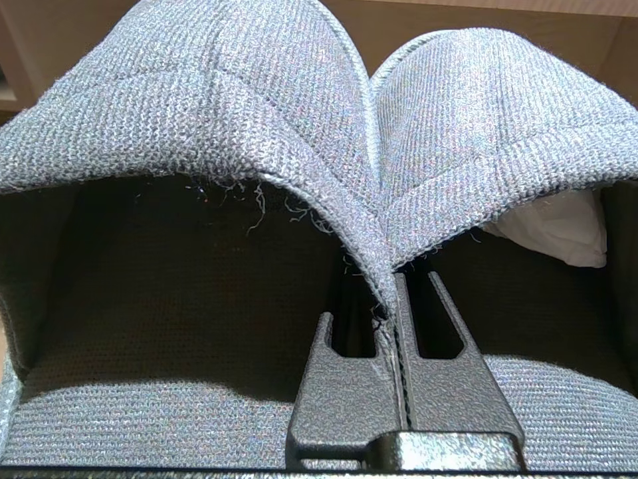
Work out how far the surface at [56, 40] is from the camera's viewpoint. 732 millimeters from the camera.
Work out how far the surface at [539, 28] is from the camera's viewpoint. 1031 millimeters from the camera.
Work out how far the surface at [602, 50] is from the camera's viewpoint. 1044 millimeters from the camera.
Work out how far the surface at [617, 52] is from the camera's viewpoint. 1005 millimeters from the camera.
